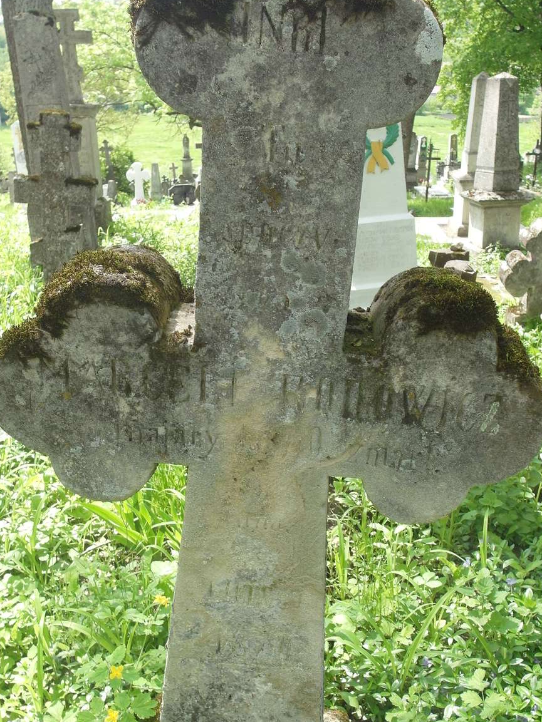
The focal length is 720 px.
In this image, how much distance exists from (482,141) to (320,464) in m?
9.47

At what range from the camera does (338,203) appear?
5.24ft

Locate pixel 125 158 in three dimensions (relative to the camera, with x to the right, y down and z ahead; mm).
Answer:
(-5376, -7449, 26638)

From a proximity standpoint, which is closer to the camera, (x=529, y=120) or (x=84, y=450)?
(x=84, y=450)

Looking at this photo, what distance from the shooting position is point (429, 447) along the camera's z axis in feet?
5.83

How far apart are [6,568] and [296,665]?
159 centimetres

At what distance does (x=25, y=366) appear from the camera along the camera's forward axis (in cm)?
176

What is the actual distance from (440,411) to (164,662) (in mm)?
1418

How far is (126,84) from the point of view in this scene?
28915 mm

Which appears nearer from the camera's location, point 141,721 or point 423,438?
point 423,438

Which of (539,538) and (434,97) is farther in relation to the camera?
(434,97)

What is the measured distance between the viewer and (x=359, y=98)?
153 centimetres

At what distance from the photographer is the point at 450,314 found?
64.2 inches

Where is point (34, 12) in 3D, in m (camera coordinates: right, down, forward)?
(-2.48, -3.66, 7.62)

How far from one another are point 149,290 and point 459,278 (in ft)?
2.42

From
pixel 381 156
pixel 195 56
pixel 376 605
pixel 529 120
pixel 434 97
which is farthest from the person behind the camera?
pixel 529 120

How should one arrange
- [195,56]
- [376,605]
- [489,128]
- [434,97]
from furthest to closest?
[434,97], [489,128], [376,605], [195,56]

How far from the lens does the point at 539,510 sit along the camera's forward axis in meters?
3.40

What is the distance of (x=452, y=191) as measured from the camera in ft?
63.6

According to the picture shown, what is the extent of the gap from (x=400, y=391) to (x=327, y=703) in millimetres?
1419

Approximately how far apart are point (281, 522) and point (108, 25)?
2727cm

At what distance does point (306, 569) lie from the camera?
1.90 m

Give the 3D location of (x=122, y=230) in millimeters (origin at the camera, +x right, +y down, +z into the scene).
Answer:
(-2009, -1762, 9771)
